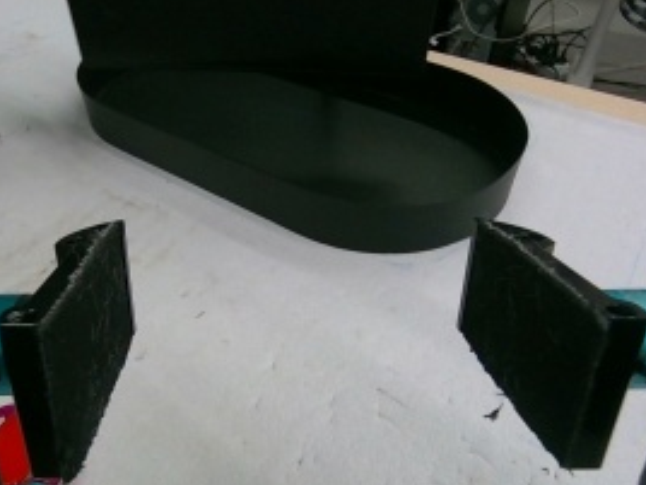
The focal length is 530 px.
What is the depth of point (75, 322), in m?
0.083
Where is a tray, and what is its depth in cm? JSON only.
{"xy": [312, 141], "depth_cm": 32.9}
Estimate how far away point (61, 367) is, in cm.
7.8
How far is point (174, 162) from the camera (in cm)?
30.2
